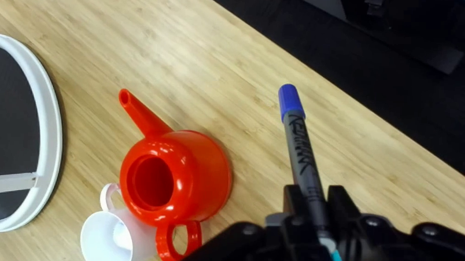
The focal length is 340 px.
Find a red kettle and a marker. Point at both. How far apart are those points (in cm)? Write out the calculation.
Red kettle: pixel (207, 177), depth ≈ 34.0 cm
Marker: pixel (302, 142), depth ≈ 19.1 cm
Gap across the image ≈ 7.9 cm
Depth gap = 34.0 - 19.1 = 14.9 cm
Straight-line distance = sqrt(gap across the image^2 + depth gap^2) = sqrt(7.9^2 + 14.9^2) = 16.9 cm
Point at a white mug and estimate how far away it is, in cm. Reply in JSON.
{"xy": [107, 243], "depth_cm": 39.8}
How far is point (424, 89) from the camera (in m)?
0.997
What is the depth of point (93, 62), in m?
0.461
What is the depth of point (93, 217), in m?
0.378
